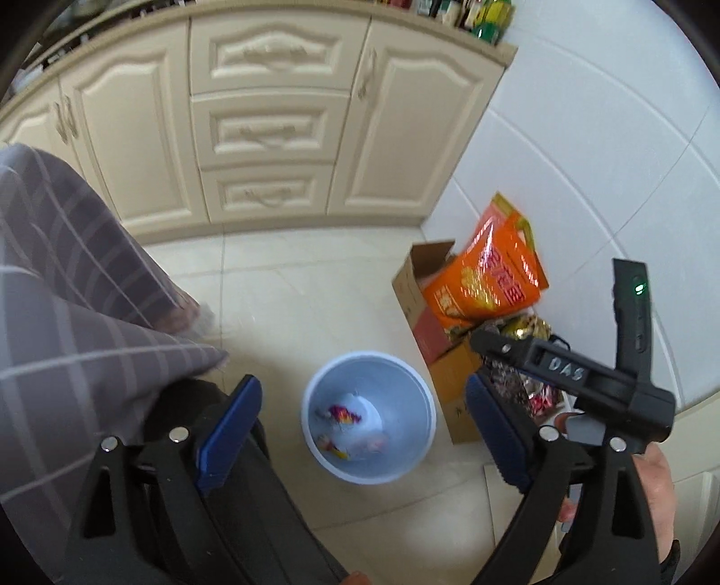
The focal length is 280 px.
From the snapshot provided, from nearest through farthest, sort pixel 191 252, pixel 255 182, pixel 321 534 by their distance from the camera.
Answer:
pixel 321 534 < pixel 255 182 < pixel 191 252

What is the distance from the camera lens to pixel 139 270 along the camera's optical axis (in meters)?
0.196

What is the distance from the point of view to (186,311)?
11.39 inches

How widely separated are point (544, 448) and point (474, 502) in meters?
0.851

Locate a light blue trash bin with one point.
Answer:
(315, 432)

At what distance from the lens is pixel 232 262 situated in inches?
33.33

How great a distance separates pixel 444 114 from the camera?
649 mm

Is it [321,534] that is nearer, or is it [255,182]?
[321,534]

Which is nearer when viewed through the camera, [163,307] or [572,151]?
[163,307]

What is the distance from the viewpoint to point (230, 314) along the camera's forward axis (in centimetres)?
75.8

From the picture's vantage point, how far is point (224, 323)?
0.740 m

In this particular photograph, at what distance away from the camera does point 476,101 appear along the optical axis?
0.607 m

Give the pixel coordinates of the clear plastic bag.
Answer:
(367, 421)

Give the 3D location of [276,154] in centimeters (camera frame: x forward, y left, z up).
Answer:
(66.5, 23.7, 40.6)

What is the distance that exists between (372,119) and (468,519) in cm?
118.3

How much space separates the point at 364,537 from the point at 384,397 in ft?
1.334

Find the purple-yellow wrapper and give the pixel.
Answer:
(343, 413)

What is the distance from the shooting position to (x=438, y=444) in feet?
2.325

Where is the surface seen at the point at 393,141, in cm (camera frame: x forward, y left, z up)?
(71.4, -9.2, 47.0)

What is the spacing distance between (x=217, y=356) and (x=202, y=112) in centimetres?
63.0
